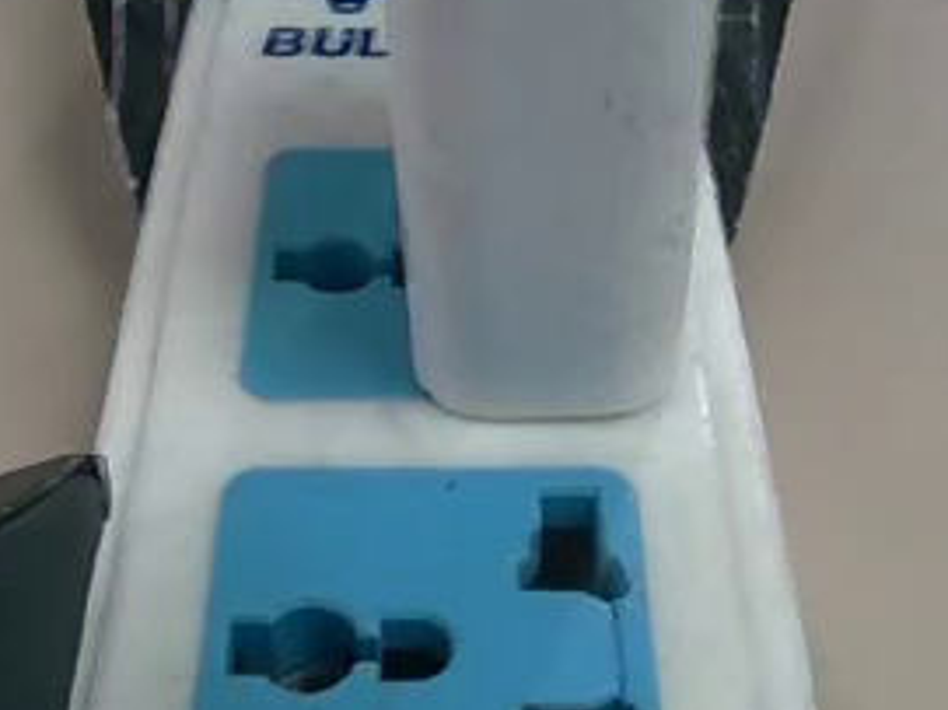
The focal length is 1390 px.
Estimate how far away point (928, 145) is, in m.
0.20
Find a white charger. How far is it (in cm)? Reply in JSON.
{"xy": [547, 15], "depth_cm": 8.9}
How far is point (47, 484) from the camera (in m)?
0.10
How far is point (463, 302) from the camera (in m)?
0.11
